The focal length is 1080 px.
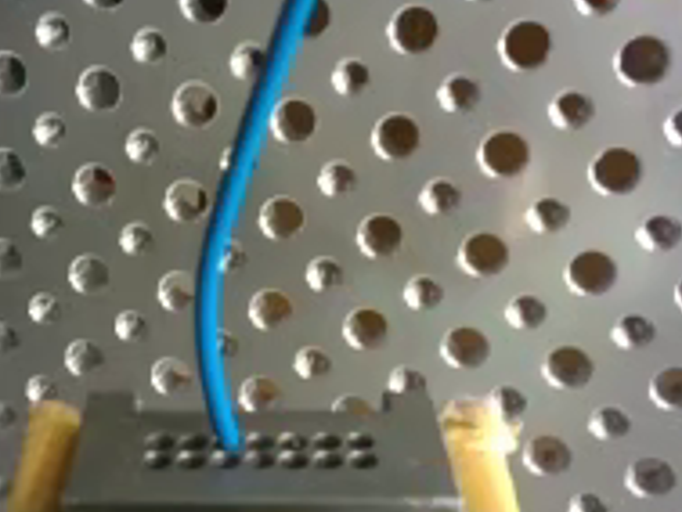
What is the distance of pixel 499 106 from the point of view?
0.671 ft

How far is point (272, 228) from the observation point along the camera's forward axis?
221mm

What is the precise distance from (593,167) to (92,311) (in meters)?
0.11

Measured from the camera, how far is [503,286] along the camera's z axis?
0.707ft

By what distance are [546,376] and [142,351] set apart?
0.09 metres

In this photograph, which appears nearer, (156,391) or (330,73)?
(330,73)

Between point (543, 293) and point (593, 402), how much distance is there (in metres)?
0.03

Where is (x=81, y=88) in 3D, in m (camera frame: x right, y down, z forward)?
(-0.052, -0.034, 0.215)

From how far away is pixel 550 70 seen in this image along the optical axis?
20.1 centimetres

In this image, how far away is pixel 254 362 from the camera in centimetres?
22.9

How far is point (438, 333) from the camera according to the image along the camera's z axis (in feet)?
0.72

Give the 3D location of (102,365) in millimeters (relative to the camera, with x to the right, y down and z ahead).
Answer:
(-52, 24, 235)

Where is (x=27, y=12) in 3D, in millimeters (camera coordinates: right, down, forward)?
(-62, -48, 212)

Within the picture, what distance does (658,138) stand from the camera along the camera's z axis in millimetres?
202

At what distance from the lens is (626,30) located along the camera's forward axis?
0.646ft

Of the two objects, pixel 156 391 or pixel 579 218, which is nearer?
pixel 579 218

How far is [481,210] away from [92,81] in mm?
81

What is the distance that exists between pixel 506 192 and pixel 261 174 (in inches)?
1.87

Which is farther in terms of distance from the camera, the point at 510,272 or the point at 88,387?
the point at 88,387

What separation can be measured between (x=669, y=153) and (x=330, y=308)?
70mm

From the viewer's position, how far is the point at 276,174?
21.5cm
